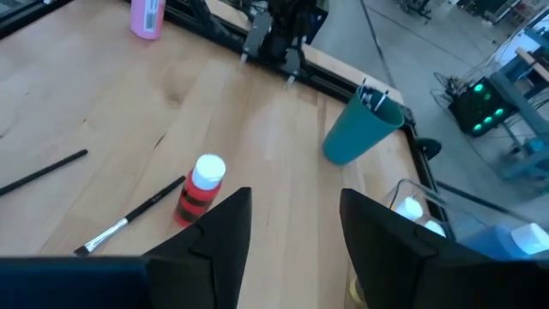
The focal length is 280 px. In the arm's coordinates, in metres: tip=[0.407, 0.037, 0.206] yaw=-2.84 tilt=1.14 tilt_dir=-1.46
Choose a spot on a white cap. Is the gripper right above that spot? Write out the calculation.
White cap: pixel (208, 172)
Spot straight below the gripper: below the image
Gap right in the image ≈ -0.023 m
Gap up in the image ≈ 0.095 m
Image right, in the arm's axes = (cos(yaw), sin(yaw)) = (cos(-2.84), sin(-2.84)) = (-0.955, -0.297)
Image up, in the arm's axes = (-sin(yaw), cos(yaw)) = (0.297, -0.955)
Move = gap right × image right + gap up × image up = -0.023 × (-0.955, -0.297) + 0.095 × (0.297, -0.955) = (0.050, -0.084) m
New position = tip + move = (0.407, 0.037) + (0.050, -0.084) = (0.457, -0.047) m
Length of the move = √(0.050² + (-0.084)²) = 0.098 m
Lined up (within 0.02 m)? 0.098 ≥ 0.02, so no
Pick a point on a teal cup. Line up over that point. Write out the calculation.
Teal cup: pixel (363, 125)
Spot straight below the gripper: below the image
Gap right in the image ≈ 0.183 m
Gap up in the image ≈ 0.248 m
Image right, in the arm's axes = (cos(yaw), sin(yaw)) = (cos(-2.84), sin(-2.84)) = (-0.955, -0.297)
Image up, in the arm's axes = (-sin(yaw), cos(yaw)) = (0.297, -0.955)
Move = gap right × image right + gap up × image up = 0.183 × (-0.955, -0.297) + 0.248 × (0.297, -0.955) = (-0.101, -0.291) m
New position = tip + move = (0.407, 0.037) + (-0.101, -0.291) = (0.306, -0.254) m
Length of the move = √((-0.101)² + (-0.291)²) = 0.308 m
Lined up before moving (within 0.02 m)? 0.308 ≥ 0.02, so no
